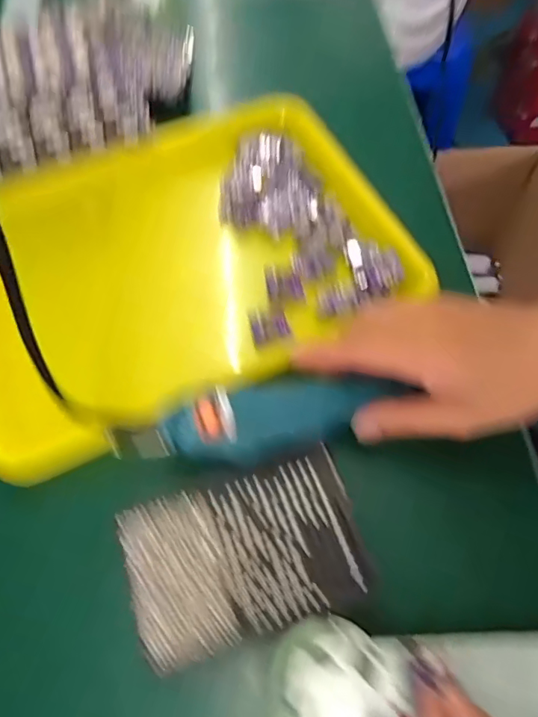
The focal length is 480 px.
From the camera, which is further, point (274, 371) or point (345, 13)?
point (345, 13)

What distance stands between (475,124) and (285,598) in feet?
5.021

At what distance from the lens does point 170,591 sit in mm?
262

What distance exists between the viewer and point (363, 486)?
34.9 centimetres

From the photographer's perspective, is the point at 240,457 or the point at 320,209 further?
the point at 320,209

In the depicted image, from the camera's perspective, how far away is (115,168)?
420 millimetres

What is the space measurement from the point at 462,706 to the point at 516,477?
15.6cm

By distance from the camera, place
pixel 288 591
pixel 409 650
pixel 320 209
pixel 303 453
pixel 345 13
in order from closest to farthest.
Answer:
pixel 409 650 < pixel 288 591 < pixel 303 453 < pixel 320 209 < pixel 345 13

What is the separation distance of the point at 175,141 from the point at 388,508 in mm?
348

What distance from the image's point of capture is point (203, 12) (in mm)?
651

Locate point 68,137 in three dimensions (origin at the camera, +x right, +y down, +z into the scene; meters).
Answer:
(-0.163, -0.177, 0.393)

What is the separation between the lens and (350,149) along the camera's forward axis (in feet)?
2.642

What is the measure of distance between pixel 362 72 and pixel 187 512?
0.658 meters

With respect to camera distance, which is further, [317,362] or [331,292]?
[331,292]

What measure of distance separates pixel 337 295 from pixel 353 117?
1.659 feet

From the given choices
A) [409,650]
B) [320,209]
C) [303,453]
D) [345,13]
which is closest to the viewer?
[409,650]

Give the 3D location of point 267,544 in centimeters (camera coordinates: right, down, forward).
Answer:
(-0.1, 11.3, 28.2)

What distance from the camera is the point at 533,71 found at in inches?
51.77

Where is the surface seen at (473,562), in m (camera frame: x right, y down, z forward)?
(0.134, 0.136, 0.317)

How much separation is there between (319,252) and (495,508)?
228 mm

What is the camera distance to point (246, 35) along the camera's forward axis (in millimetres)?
677

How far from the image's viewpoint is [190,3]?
25.24 inches

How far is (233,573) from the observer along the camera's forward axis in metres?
0.274
